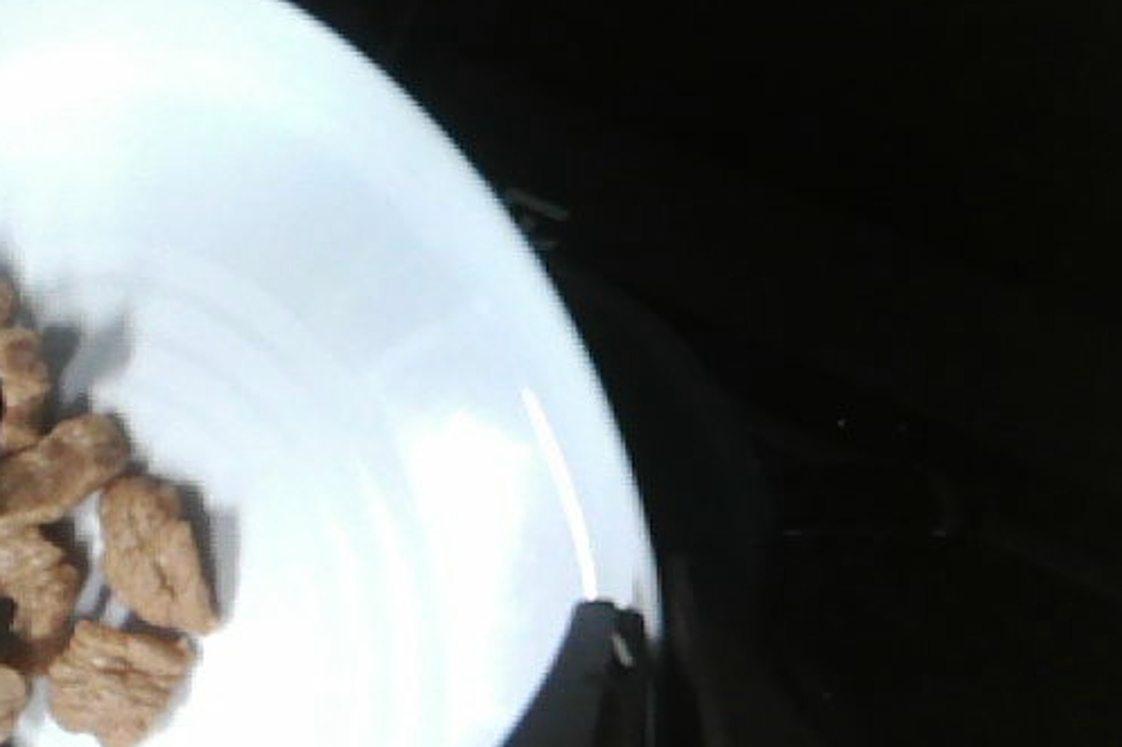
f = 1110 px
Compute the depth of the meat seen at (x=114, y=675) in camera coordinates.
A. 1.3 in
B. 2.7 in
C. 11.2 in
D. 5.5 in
D
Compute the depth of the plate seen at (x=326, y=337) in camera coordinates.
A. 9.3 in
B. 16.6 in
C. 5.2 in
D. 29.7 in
C
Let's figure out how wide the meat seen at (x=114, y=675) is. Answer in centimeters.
1.4 cm
